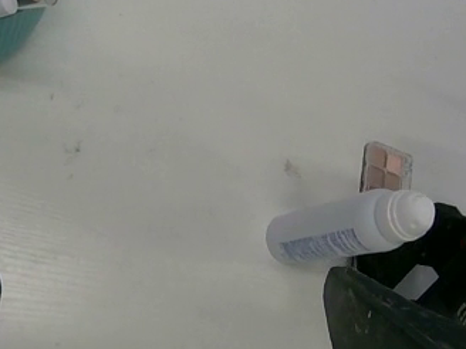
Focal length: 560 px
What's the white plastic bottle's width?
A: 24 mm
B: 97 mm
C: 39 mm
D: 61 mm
C

